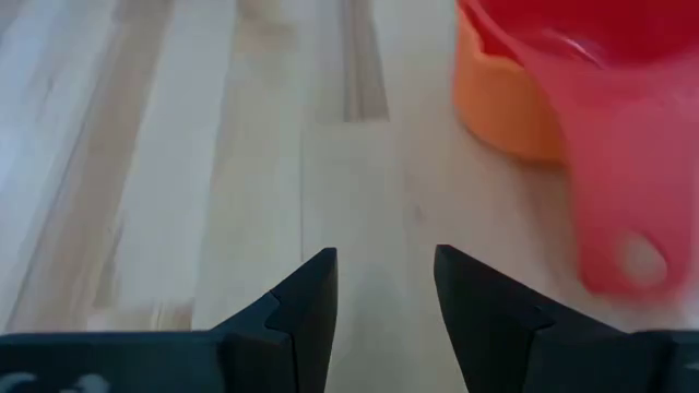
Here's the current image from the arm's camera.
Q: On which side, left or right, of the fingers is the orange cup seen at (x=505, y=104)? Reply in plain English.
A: The side of the gripper that the orange cup seen at (x=505, y=104) is on is the right.
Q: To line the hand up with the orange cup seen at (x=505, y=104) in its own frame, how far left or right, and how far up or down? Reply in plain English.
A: To line the gripper up with the orange cup seen at (x=505, y=104) in its own frame, it should move 2.0 in right and 1.7 in up.
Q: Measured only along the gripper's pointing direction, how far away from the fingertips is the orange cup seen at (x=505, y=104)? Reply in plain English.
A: The axial distance from the jaws to the orange cup seen at (x=505, y=104) is 1.9 in.
